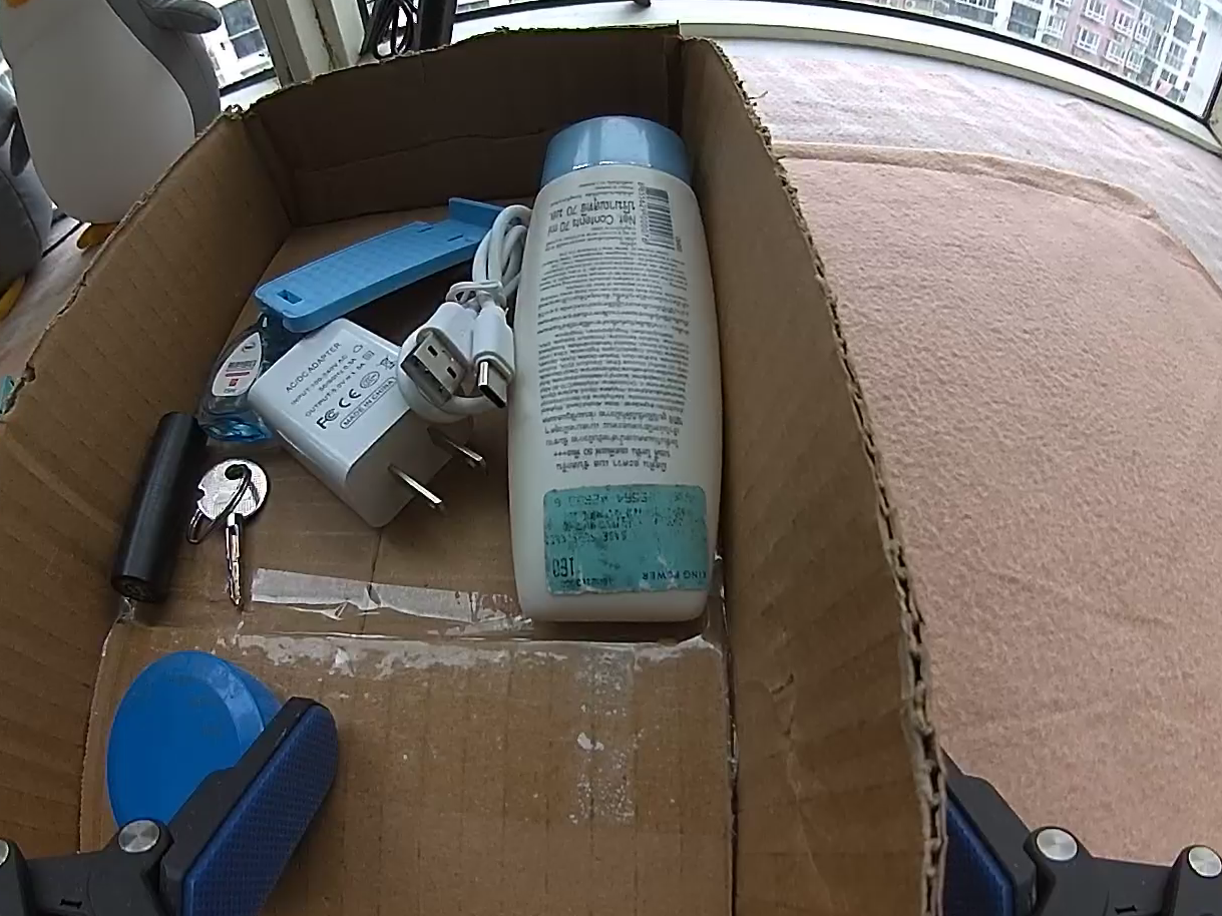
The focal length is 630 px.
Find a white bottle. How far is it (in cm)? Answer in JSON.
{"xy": [614, 386], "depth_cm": 10.4}
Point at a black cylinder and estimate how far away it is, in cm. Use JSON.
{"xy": [162, 499], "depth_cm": 11.9}
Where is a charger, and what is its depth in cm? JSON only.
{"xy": [330, 395], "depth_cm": 11.6}
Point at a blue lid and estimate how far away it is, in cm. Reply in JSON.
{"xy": [591, 142], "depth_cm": 13.1}
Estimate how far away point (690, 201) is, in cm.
12.7
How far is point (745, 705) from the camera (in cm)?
9.3
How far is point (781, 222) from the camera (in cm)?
8.5
